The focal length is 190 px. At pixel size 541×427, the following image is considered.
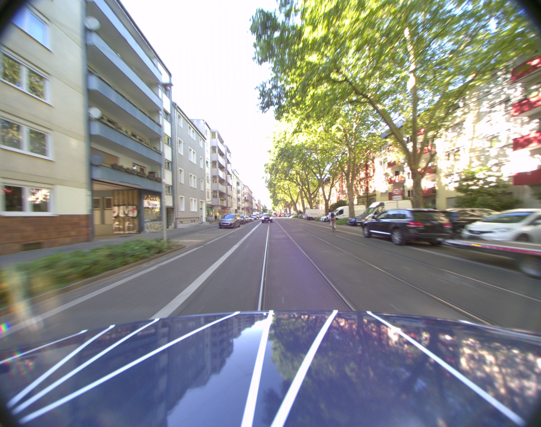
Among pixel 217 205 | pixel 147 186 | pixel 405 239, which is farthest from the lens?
pixel 217 205

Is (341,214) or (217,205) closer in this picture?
(341,214)

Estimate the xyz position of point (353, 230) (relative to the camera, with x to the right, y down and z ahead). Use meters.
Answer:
(8.04, 1.49, 18.62)

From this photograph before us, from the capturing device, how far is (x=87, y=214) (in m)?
11.2

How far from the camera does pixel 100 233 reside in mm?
15928

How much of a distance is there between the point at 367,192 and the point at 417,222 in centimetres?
3664

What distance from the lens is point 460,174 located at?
21364 mm

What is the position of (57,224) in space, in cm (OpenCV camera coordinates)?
(-1086, 43, 961)

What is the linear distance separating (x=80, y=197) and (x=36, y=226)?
264cm

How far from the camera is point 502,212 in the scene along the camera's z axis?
15803 millimetres

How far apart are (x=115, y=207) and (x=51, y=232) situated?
692 cm

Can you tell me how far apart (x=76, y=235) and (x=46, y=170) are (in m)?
3.58

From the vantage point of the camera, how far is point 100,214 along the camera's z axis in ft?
52.3

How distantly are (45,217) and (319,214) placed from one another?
38.6m

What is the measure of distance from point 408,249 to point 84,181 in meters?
17.9

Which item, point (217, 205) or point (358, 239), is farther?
point (217, 205)

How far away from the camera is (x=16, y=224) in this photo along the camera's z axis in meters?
8.08

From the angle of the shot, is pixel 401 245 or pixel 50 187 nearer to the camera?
pixel 401 245

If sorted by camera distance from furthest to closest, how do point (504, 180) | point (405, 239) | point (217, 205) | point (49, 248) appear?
point (217, 205), point (504, 180), point (49, 248), point (405, 239)

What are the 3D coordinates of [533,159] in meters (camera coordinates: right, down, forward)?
(21.05, -4.50, 15.29)

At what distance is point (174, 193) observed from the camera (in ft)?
69.7

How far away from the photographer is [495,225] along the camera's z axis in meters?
7.90

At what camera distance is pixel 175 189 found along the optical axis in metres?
21.4
